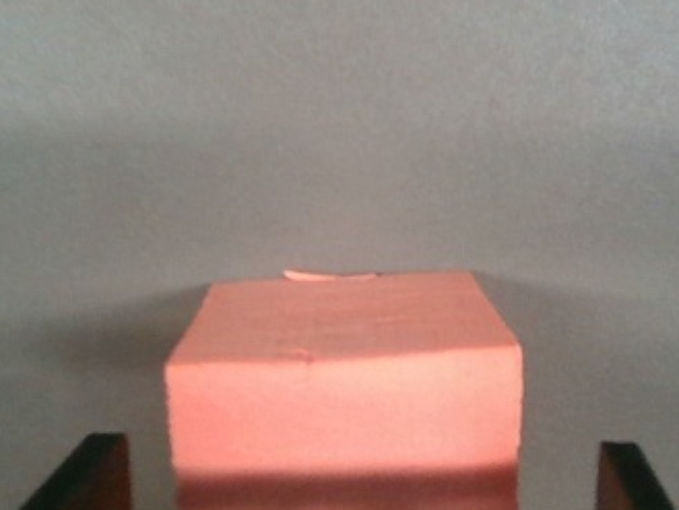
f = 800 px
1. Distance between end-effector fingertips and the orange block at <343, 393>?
Roughly 40 mm.
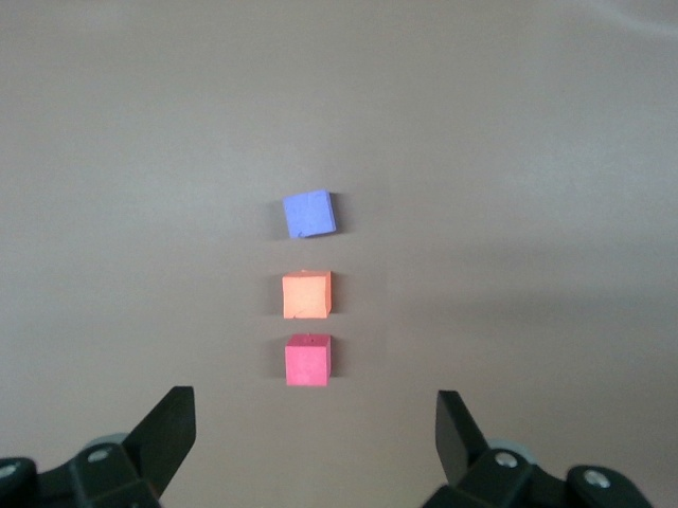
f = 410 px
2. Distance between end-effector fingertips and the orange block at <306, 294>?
Roughly 422 mm.
